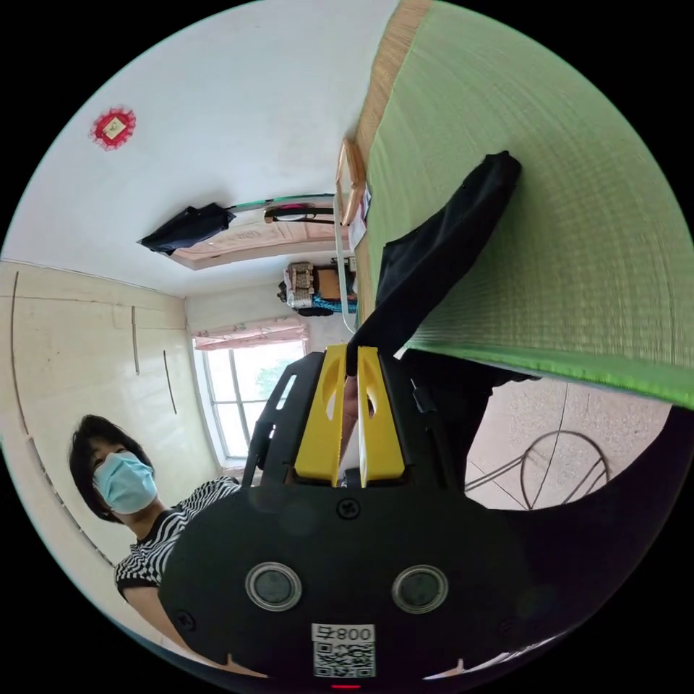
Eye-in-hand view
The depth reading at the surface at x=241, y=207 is 1.17 m.
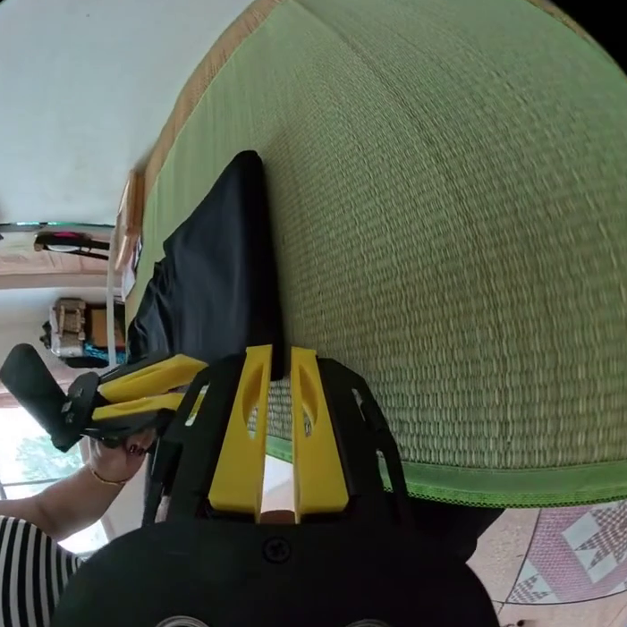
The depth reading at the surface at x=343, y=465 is 0.06 m.
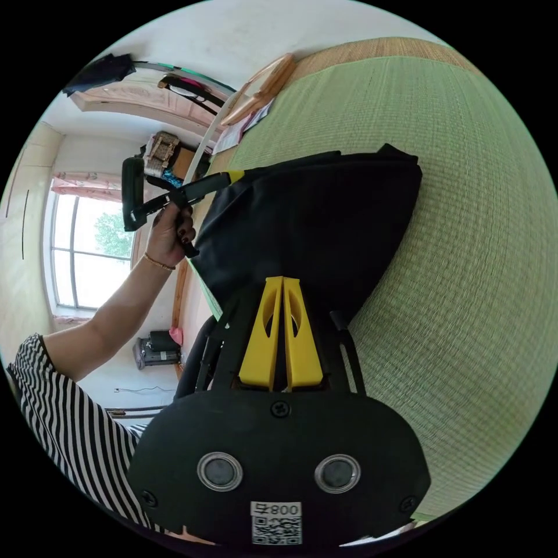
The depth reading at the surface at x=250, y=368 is 0.06 m.
